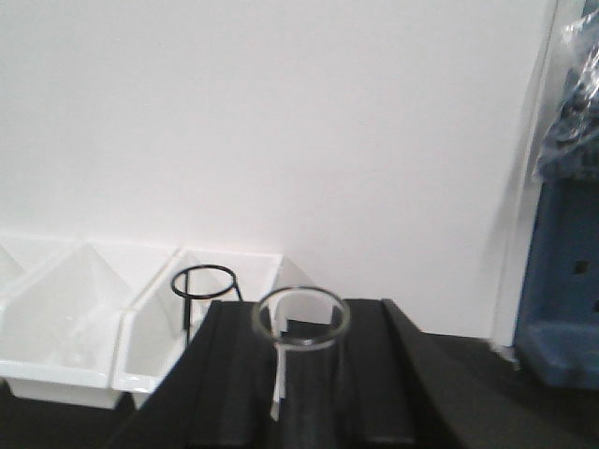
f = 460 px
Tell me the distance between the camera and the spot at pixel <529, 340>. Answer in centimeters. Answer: The z-distance from the camera to the spot at pixel <529, 340> is 61.4 centimeters.
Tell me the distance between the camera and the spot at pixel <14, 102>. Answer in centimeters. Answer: The z-distance from the camera to the spot at pixel <14, 102> is 65.7 centimeters.
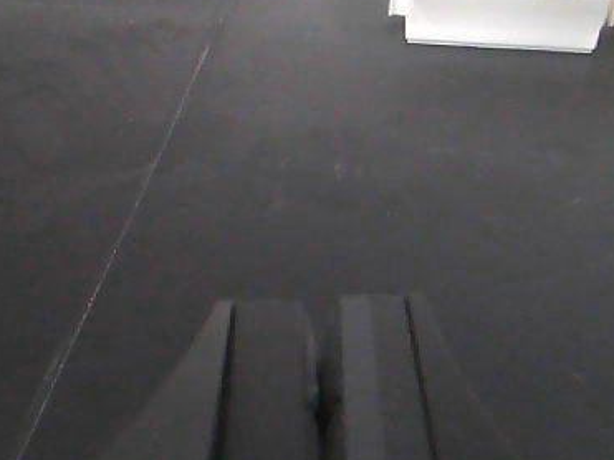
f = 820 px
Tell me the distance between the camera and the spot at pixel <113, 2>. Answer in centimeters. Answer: The z-distance from the camera to the spot at pixel <113, 2> is 60.0 centimeters.
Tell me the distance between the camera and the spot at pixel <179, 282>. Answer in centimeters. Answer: The z-distance from the camera to the spot at pixel <179, 282> is 35.4 centimeters.
